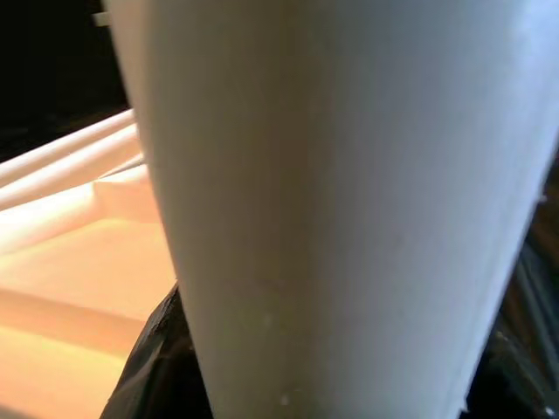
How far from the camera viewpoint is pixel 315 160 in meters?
0.04

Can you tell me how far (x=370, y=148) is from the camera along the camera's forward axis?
44 millimetres

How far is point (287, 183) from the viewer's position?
4.7 cm

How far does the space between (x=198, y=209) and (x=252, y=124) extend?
16mm

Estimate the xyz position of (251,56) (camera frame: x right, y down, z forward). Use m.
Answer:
(-0.003, -0.018, 0.042)

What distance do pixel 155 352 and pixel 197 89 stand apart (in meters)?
0.04

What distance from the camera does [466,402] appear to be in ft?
0.20

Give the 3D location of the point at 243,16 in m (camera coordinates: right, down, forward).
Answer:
(-0.004, -0.022, 0.040)

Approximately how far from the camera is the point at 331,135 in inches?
1.73

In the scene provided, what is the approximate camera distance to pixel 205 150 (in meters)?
0.05

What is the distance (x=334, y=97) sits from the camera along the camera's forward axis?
0.139 ft

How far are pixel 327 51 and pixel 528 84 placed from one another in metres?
0.04

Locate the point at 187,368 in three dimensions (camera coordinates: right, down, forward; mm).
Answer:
(-16, 28, 61)

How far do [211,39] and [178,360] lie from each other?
5.1 cm

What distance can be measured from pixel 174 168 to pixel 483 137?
44mm

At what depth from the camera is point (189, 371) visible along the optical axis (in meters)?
0.06

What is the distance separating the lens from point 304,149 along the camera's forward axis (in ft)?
0.15
